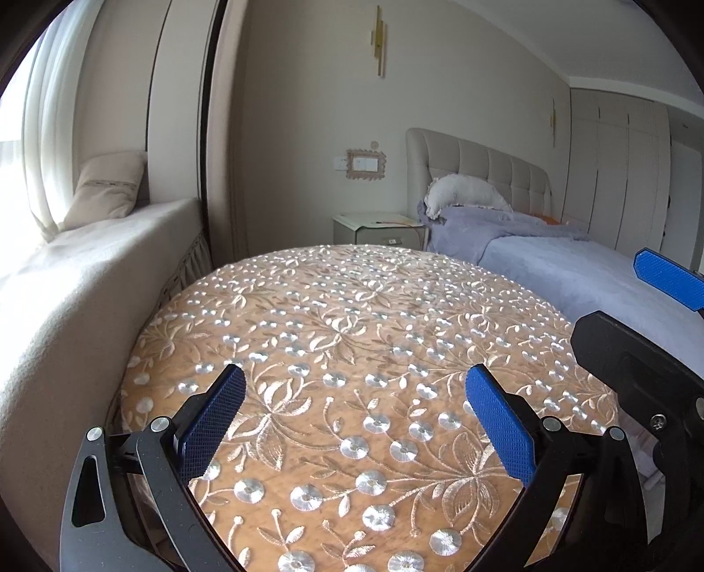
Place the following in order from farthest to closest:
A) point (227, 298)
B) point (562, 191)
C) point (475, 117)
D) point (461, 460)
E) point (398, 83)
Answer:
point (562, 191) > point (475, 117) > point (398, 83) > point (227, 298) > point (461, 460)

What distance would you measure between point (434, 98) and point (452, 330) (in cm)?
189.7

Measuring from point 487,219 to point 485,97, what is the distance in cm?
127.1

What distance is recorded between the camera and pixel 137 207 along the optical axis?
2.763 ft

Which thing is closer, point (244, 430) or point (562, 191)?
point (244, 430)

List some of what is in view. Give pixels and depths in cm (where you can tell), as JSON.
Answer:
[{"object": "cushioned window seat", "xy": [88, 273]}, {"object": "small bedside cabinet", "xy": [378, 229], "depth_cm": 142.6}, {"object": "round table", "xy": [352, 317], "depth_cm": 40.9}, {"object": "bed", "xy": [571, 269], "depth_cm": 86.8}]

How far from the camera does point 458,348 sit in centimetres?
34.6

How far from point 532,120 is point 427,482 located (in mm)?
3124

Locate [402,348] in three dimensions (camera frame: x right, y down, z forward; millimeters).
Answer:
(63, 70, 343)

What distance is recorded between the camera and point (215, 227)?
98.0cm

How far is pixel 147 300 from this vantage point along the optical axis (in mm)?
376

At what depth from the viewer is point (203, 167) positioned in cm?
92.4

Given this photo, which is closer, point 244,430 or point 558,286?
point 244,430

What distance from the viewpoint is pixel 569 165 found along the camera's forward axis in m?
2.365

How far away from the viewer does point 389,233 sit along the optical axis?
1.461m

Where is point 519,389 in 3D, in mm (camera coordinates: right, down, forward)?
(203, 116, 271)

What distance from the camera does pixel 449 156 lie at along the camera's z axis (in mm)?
1662

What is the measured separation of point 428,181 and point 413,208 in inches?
8.23
